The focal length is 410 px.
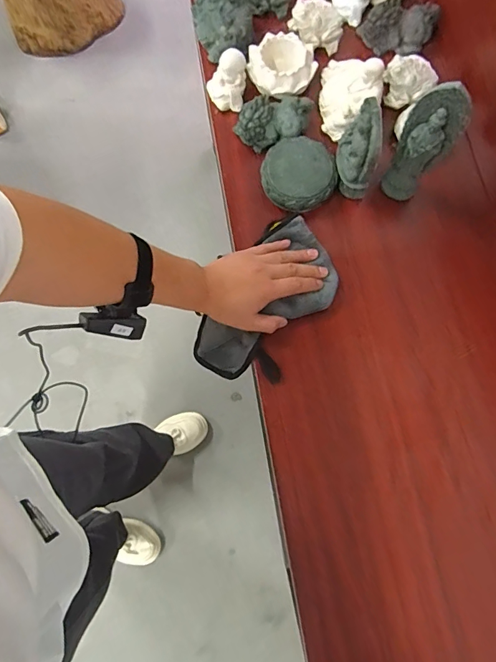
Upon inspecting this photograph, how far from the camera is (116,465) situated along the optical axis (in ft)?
3.31

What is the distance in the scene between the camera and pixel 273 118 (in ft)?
2.08

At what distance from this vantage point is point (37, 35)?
5.692 feet

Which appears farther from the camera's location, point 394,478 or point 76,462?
point 76,462

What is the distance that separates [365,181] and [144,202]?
162.2 centimetres

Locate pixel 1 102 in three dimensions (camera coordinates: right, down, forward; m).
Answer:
(-1.077, -0.998, 1.800)

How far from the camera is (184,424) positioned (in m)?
1.39

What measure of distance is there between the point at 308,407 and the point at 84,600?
0.55 meters

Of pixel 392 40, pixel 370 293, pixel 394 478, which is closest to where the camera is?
pixel 394 478

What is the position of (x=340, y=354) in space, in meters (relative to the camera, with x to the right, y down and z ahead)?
(0.131, 0.033, 0.584)

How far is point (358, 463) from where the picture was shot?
54.7 centimetres

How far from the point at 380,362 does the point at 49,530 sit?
492 millimetres

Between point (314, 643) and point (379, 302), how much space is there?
456 millimetres

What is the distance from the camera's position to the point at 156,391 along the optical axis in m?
1.48

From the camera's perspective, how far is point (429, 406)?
1.808 ft

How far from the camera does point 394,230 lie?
63.5cm

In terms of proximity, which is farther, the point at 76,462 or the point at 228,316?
the point at 76,462

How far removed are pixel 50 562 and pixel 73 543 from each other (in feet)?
0.21

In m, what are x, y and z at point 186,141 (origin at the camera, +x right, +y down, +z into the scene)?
(-0.288, -0.881, 1.912)

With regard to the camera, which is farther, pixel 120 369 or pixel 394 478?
pixel 120 369

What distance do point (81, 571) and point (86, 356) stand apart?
3.309 feet

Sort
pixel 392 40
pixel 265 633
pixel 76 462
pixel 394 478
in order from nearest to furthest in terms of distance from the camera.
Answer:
pixel 394 478, pixel 392 40, pixel 76 462, pixel 265 633

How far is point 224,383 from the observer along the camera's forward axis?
1483 mm
